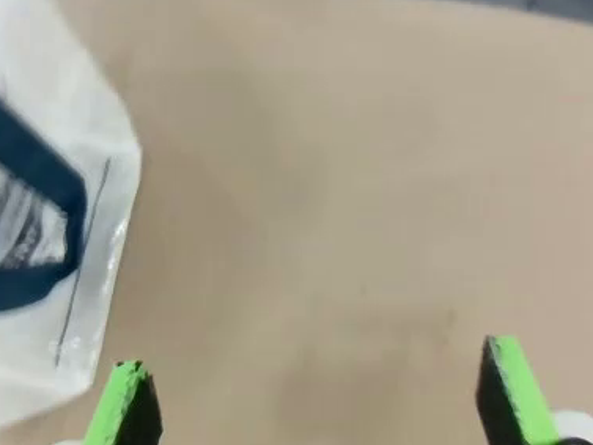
What is the depth value of the spot at (x=471, y=161)? 50.1 centimeters.
Estimate the camera's range to the spot at (x=85, y=334). 50.2 centimeters.
How far off is the spot at (x=345, y=316) from whoever took this picture? 48.3 centimeters.
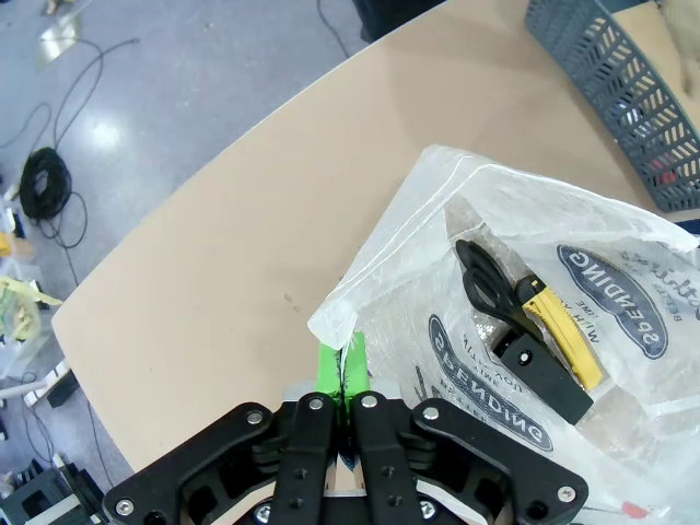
What is the depth value of the spot at (x=312, y=415)? 10.4 centimeters.
Estimate the camera's range to the spot at (x=214, y=445). 8.9 centimeters.
How far off is the spot at (x=249, y=104) from whoever took this picture? 133.7 centimeters.
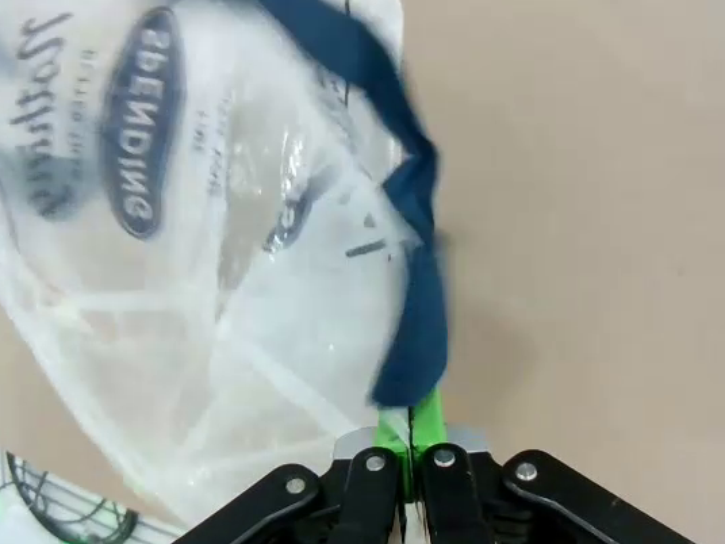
What is the depth value of the spot at (x=529, y=432)? 34.7 centimeters.
Estimate the camera's range to the spot at (x=681, y=509). 32.8 centimeters.
How far off is the spot at (x=95, y=451) from whoever took this picture? 39.3 centimeters.
